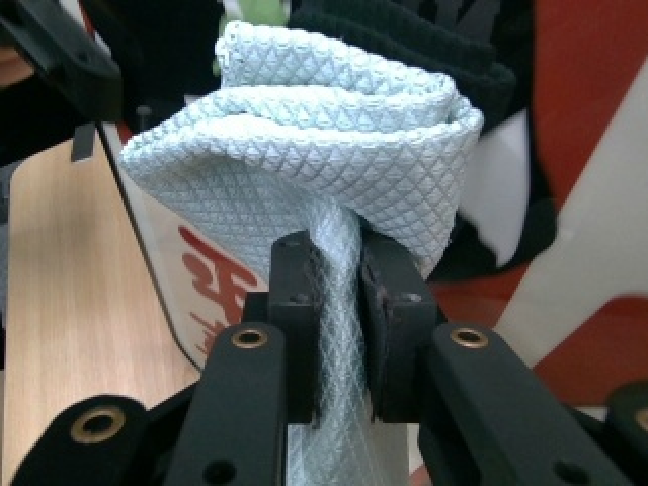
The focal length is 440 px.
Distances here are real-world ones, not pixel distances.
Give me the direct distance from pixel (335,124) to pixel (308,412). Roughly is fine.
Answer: 5 centimeters
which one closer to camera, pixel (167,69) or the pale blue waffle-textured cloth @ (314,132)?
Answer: the pale blue waffle-textured cloth @ (314,132)
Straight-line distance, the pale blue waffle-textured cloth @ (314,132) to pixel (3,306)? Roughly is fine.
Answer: 44 centimeters
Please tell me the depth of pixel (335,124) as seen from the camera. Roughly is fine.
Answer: 8 centimeters
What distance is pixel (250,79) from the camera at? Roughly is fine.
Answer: 9 centimeters
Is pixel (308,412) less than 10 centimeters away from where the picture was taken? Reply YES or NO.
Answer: YES
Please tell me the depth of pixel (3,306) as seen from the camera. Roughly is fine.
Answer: 39 centimeters
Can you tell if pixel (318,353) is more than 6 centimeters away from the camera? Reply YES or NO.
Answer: YES
